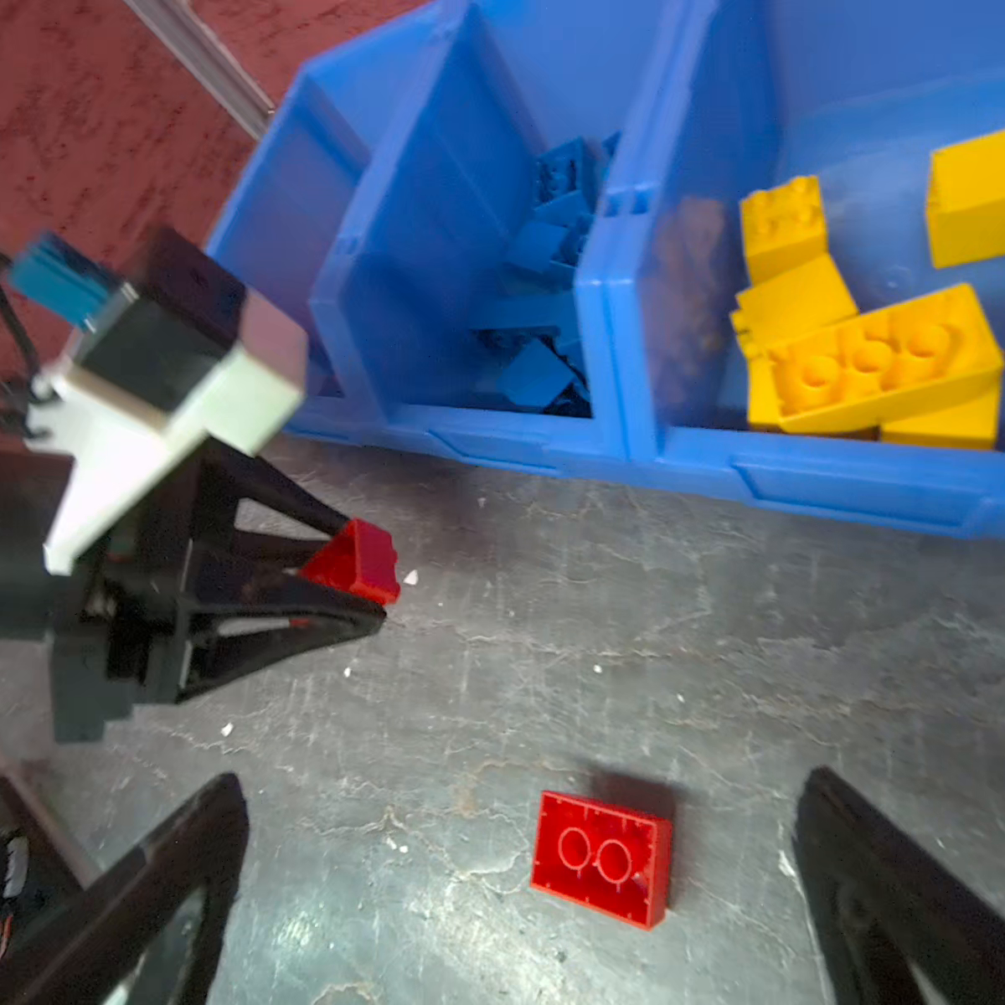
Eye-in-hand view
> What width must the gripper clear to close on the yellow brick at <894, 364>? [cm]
3.6cm
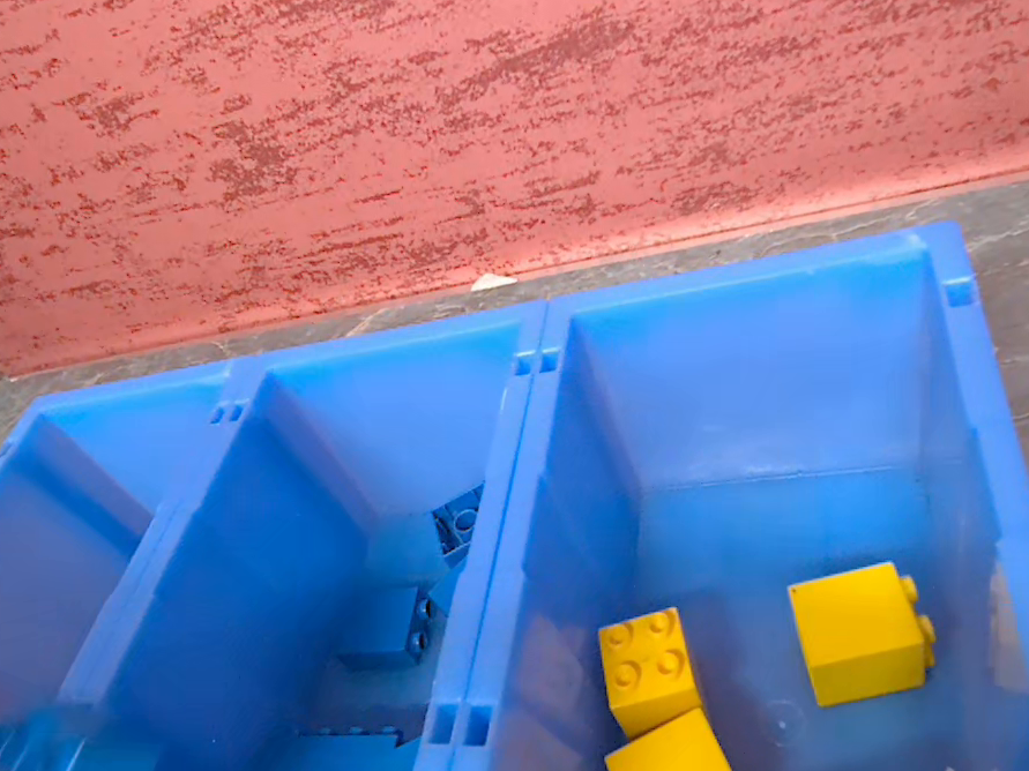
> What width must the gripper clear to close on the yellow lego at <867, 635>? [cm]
4.4cm
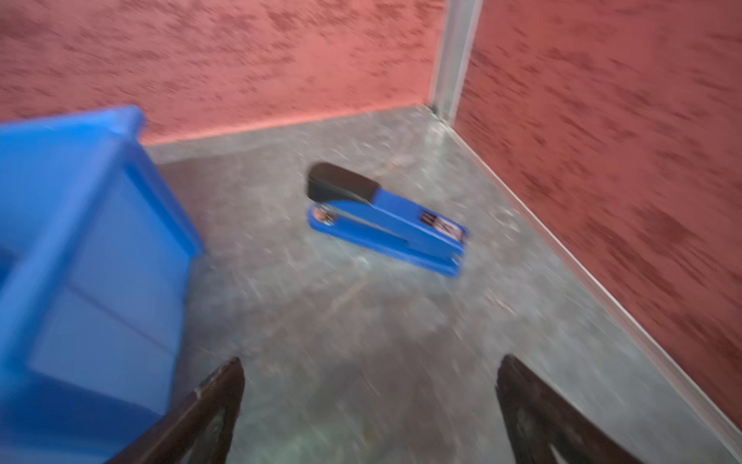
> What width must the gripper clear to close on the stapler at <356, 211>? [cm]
5.2cm
